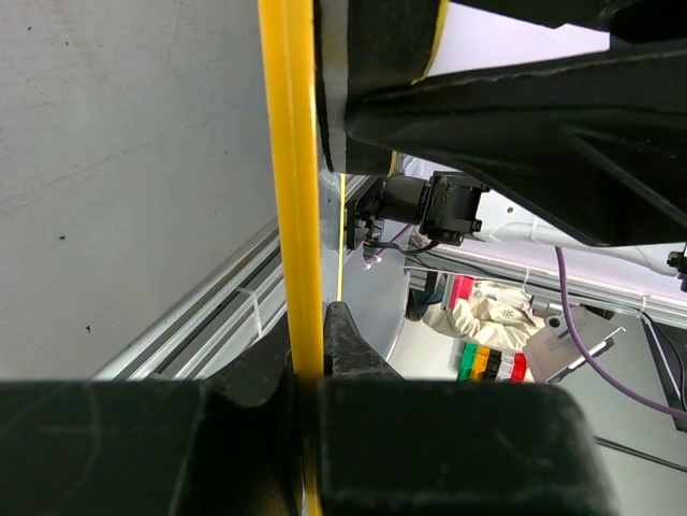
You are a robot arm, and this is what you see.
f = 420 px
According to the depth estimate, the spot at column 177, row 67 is 205mm from the camera.
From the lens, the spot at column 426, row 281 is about 1226mm away.
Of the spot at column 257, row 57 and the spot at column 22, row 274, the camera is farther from the spot at column 257, row 57.
